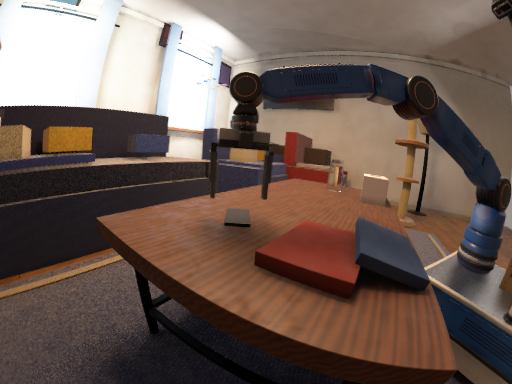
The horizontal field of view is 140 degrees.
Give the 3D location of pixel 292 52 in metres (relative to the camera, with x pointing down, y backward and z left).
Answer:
(-2.904, -3.642, -0.760)

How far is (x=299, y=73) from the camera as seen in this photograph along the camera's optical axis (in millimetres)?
447

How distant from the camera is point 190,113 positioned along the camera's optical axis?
3.531 metres

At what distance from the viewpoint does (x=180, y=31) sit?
271.6 cm

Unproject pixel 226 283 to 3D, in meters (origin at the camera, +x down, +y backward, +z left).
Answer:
(0.127, -0.270, 0.041)

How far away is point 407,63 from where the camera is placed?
258.1 centimetres

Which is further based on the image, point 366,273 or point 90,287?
point 90,287

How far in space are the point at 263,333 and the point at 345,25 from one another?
3745 mm

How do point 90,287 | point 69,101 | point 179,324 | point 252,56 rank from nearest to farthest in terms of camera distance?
point 179,324
point 90,287
point 69,101
point 252,56

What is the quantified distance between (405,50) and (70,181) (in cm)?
466.7

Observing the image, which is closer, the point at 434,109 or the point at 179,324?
the point at 434,109

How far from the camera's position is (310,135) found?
375.8cm

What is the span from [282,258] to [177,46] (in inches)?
150.78

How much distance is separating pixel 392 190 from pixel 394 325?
3.684 metres

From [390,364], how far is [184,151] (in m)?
3.979

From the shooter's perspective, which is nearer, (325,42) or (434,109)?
(434,109)

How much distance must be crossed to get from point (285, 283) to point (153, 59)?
3.691 meters

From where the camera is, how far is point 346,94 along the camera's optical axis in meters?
0.459

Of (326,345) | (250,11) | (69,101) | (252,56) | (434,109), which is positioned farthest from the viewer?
(252,56)

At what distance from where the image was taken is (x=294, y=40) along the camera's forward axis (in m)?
3.129

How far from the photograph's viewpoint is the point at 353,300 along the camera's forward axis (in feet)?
0.783

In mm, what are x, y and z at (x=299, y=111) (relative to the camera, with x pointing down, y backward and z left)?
(-1561, -3795, -844)

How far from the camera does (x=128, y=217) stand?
46.5 cm
